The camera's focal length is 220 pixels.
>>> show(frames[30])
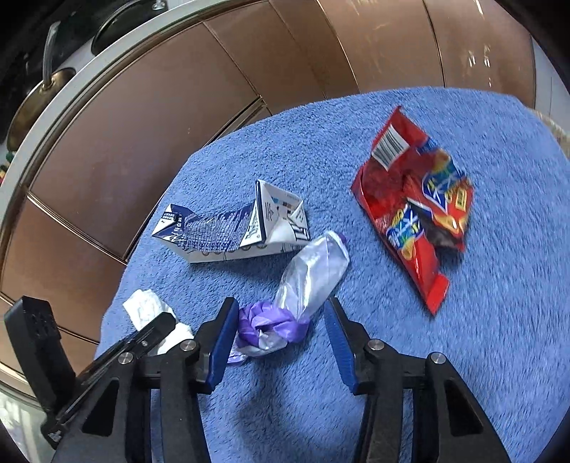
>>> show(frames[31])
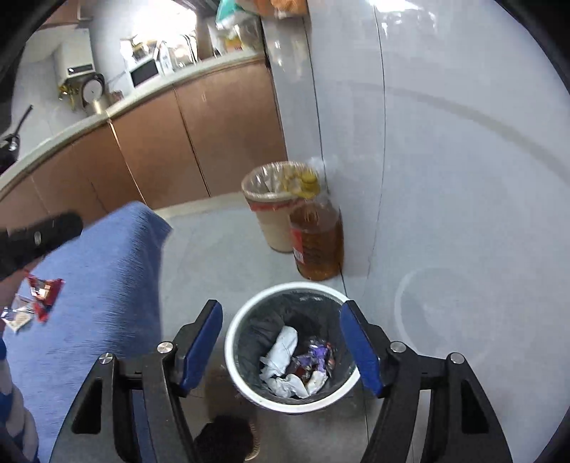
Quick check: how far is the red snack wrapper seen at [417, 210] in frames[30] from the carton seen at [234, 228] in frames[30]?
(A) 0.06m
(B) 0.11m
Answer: (B) 0.11m
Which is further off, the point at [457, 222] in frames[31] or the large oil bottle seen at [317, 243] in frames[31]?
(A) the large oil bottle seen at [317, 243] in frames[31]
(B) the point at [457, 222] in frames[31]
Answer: (A) the large oil bottle seen at [317, 243] in frames[31]
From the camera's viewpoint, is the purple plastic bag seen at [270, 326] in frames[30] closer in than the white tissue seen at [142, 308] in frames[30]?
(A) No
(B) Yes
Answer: (B) Yes
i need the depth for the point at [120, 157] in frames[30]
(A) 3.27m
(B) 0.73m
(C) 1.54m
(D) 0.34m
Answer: (D) 0.34m
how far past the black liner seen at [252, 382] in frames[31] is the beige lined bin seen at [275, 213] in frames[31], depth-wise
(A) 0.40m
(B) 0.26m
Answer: (A) 0.40m
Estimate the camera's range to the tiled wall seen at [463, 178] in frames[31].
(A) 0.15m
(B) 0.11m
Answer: (B) 0.11m
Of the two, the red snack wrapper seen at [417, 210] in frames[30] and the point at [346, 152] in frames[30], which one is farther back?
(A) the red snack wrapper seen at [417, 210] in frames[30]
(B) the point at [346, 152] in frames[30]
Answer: (B) the point at [346, 152] in frames[30]
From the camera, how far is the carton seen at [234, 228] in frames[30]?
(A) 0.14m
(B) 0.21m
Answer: (A) 0.14m
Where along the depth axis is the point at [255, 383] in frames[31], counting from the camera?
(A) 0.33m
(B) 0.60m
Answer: (A) 0.33m
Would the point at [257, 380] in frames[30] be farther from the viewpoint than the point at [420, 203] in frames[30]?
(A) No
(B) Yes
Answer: (B) Yes
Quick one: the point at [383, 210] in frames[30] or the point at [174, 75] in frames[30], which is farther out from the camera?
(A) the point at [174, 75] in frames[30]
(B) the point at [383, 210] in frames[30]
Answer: (A) the point at [174, 75] in frames[30]
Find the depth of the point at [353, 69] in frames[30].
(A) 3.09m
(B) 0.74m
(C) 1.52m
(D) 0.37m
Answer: (B) 0.74m
